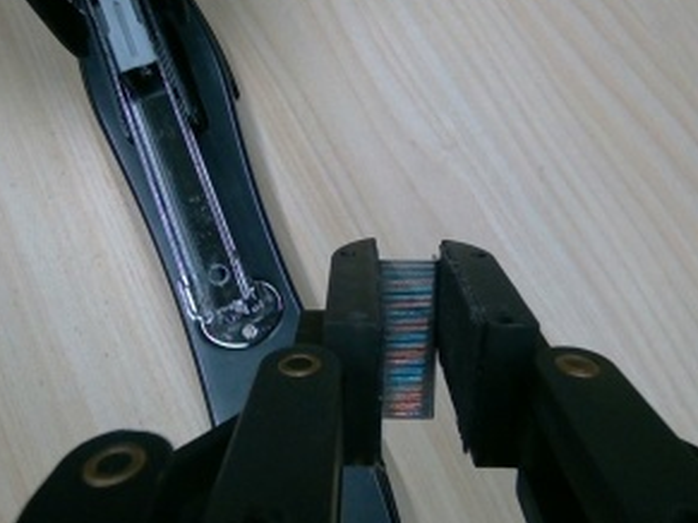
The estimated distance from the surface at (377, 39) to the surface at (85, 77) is 4.6 inches.
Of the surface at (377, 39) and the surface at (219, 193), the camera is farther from the surface at (377, 39).
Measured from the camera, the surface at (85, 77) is 7.8 inches away.
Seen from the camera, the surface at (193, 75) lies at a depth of 7.5 inches.
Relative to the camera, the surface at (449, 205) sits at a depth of 8.0 inches.
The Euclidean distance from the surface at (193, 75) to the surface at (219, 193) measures 1.8 inches.
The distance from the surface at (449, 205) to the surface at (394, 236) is 1.0 inches.
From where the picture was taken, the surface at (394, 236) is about 7.9 inches away.
